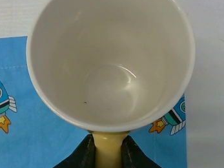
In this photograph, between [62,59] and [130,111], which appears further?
[130,111]

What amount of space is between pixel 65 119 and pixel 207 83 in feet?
0.521

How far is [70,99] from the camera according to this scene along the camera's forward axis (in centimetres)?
14.8

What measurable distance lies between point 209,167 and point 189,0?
5.88 inches

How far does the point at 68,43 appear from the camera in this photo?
0.466 feet

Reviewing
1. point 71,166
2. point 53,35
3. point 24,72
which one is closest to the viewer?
point 71,166

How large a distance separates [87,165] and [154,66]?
7.8cm

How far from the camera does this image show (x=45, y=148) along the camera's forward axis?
0.211 m

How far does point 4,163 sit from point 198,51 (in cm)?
19.5

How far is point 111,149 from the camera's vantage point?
120mm

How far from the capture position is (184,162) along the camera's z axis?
0.216 metres

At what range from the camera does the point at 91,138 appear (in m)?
0.129

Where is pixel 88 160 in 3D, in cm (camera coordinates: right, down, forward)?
(-0.9, 3.1, 10.0)

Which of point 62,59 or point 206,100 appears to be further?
point 206,100

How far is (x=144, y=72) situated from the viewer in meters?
0.161

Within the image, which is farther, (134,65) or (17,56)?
(17,56)

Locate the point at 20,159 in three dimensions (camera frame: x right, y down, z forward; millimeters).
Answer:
(-77, 64, 210)

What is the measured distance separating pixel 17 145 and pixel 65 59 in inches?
4.24

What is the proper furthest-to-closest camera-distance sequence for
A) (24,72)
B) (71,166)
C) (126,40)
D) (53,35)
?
(24,72) > (126,40) > (53,35) > (71,166)

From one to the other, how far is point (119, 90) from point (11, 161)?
0.380 ft

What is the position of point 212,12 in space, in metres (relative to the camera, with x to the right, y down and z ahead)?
(0.090, -0.064, 0.234)

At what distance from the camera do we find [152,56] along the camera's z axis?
0.150 metres

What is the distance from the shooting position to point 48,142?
0.695 ft
